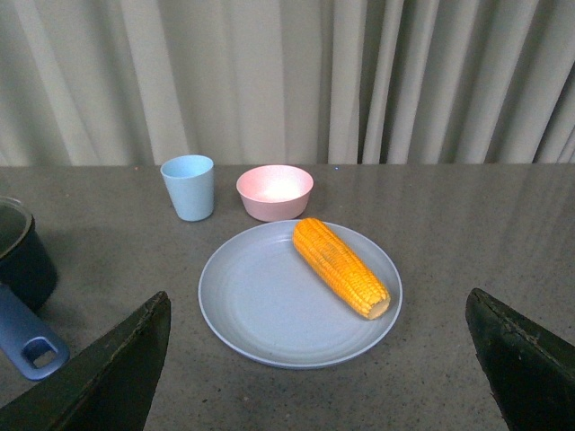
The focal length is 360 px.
Quick check: is the end effector to the right of the plate @ (x=266, y=304)? Return JSON.
Answer:
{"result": true}
Can you say whether moving the gripper left would take it toward the corn @ (x=332, y=259)? Return JSON.
Answer:
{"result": false}
If the goal is to widen the gap to the plate @ (x=266, y=304), should the gripper travel up or down in the image? Return JSON.
Answer:
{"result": "up"}
